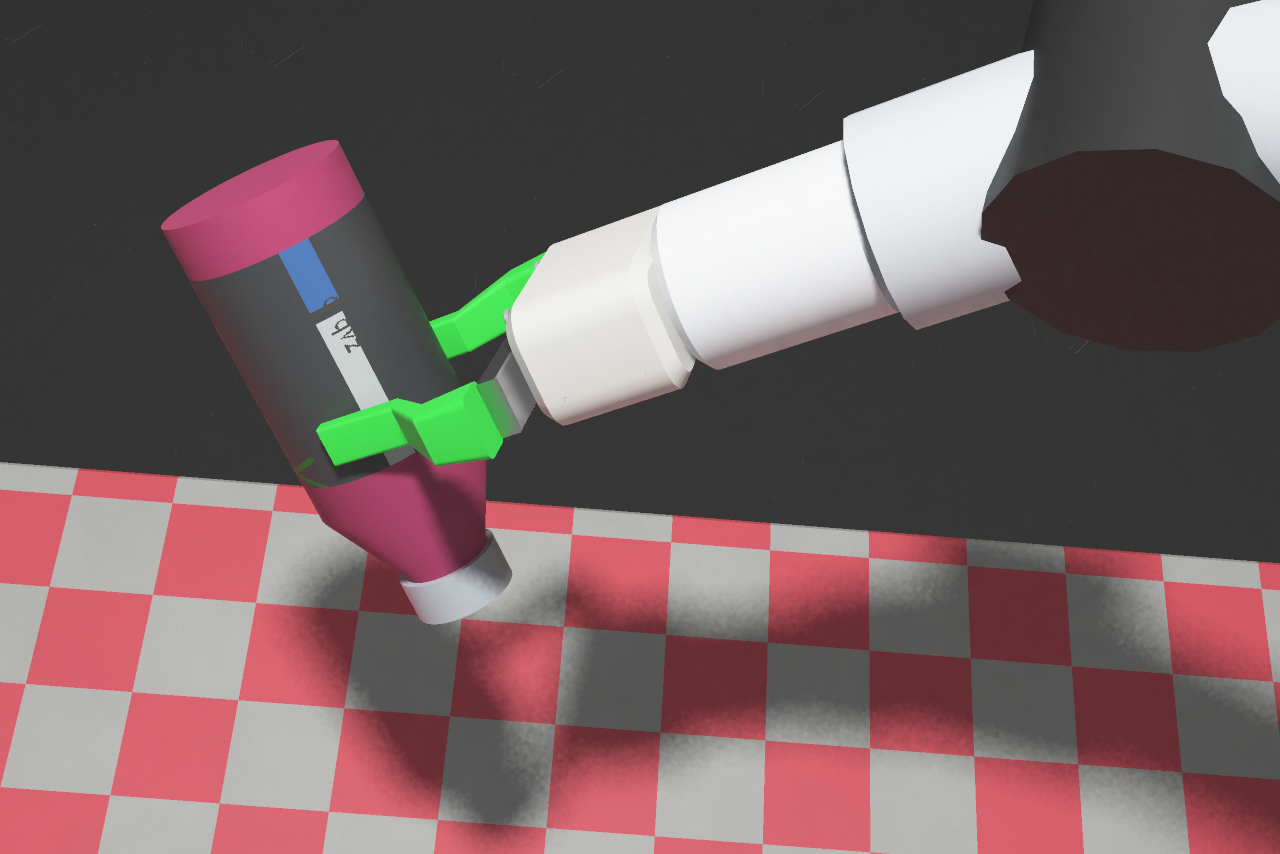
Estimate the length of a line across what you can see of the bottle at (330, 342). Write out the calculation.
True span ≈ 13.7 cm
Endpoints: (243, 172), (469, 613)
Apparent span = √((469 - 243)² + (613 - 172)²) = 496 px
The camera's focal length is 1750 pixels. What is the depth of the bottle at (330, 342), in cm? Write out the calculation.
Depth = focal length × true span / apparent span = 1750 × 13.7 / 496 = 48.3 cm
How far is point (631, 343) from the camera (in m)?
0.43
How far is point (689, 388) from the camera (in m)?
1.84
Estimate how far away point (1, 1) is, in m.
2.04
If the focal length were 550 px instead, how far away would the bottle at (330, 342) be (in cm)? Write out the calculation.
Depth = focal length × true span / apparent span = 550 × 13.7 / 496 = 15.2 cm
